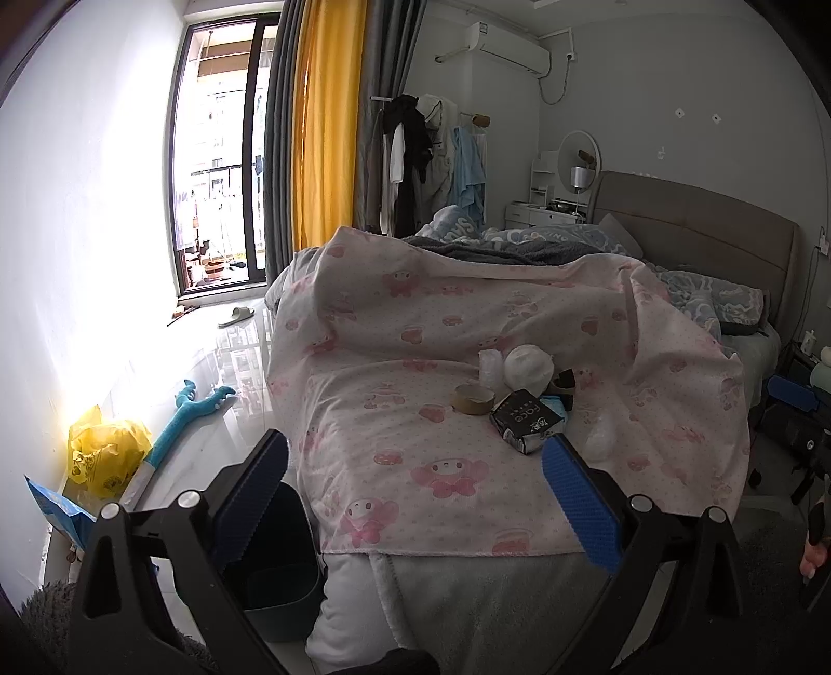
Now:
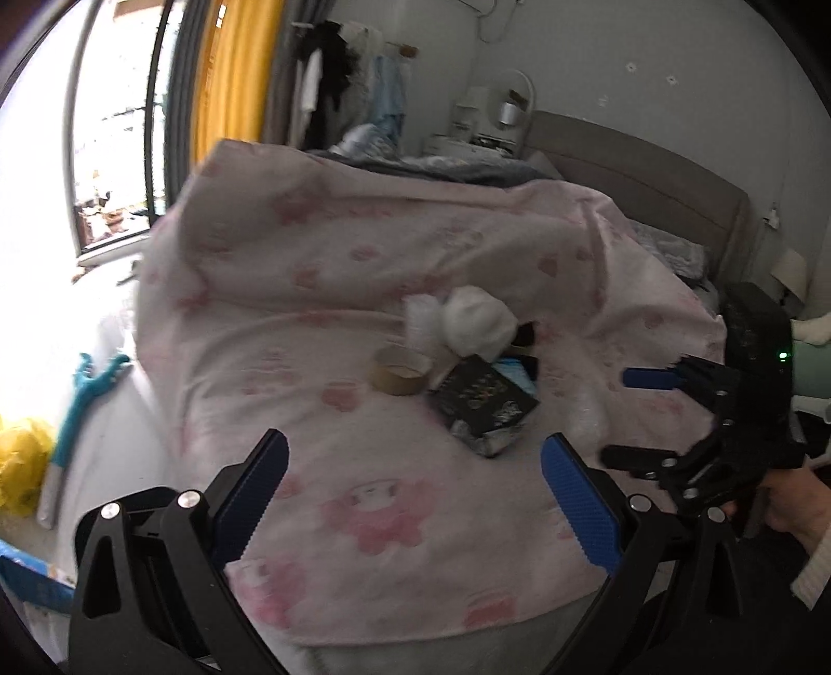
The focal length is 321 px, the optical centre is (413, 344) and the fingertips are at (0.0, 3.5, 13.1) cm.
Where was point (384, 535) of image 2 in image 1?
[451, 488]
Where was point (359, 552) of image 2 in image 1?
[433, 496]
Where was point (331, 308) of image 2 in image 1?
[428, 358]
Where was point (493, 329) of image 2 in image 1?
[536, 372]
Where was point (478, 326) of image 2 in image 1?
[525, 369]
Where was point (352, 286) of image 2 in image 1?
[443, 343]
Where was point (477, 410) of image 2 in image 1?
[520, 422]
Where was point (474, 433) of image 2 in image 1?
[515, 436]
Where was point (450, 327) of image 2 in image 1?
[508, 370]
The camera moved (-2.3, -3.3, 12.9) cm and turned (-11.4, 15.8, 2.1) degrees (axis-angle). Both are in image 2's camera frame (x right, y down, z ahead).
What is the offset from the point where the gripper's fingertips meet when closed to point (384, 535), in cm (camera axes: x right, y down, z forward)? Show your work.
Same point in image 1: (451, 488)
Lens distortion: too large to triangulate
Depth by eye ≈ 15.6 cm
Right of the camera ≈ -1.6 cm
Down from the camera ≈ 10.7 cm
Offset = (right, down, depth) − fingertips = (-1.6, 10.7, 15.6) − (0.0, 3.5, 13.1) = (-1.6, 7.2, 2.5) cm
Between the fingers? no
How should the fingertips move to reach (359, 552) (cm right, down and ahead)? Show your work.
Same point in image 1: (433, 496)
Lens distortion: too large to triangulate
Depth by eye ≈ 14.7 cm
Right of the camera ≈ -3.0 cm
Down from the camera ≈ 11.4 cm
Offset = (right, down, depth) − fingertips = (-3.0, 11.4, 14.7) − (0.0, 3.5, 13.1) = (-3.0, 7.9, 1.6) cm
Between the fingers? no
